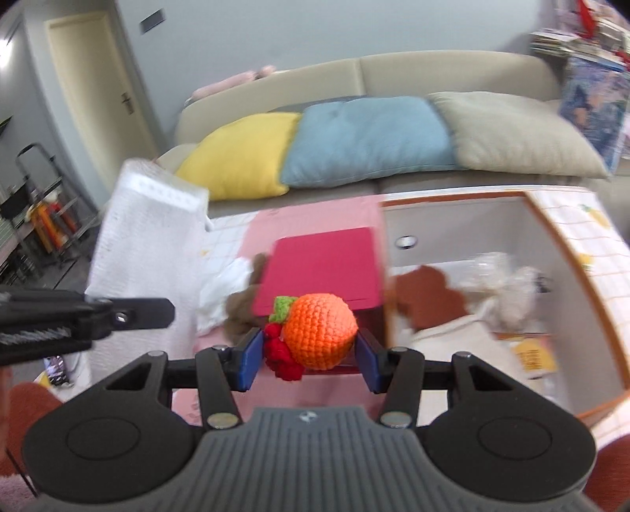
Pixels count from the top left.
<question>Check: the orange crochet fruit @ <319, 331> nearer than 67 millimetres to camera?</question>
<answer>No</answer>
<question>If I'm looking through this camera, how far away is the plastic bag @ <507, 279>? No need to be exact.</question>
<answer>The plastic bag @ <507, 279> has a depth from the camera of 289 millimetres.</answer>
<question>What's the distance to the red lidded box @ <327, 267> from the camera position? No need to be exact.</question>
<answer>The depth of the red lidded box @ <327, 267> is 290 millimetres.</answer>
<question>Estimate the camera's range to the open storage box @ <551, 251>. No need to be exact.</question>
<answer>The open storage box @ <551, 251> sits 259 millimetres from the camera.</answer>
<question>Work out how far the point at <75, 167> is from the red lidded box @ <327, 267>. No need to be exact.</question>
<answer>Straight-line distance, the point at <75, 167> to the red lidded box @ <327, 267>: 2546 millimetres.</answer>
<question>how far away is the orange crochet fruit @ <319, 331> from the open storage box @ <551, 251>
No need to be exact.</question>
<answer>The direct distance between the open storage box @ <551, 251> and the orange crochet fruit @ <319, 331> works out to 312 millimetres.</answer>
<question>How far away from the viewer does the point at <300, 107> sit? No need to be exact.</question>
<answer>From where the picture was taken, the point at <300, 107> is about 987 millimetres away.</answer>
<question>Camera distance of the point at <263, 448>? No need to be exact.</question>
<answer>The distance from the camera to the point at <263, 448> is 47 millimetres.</answer>
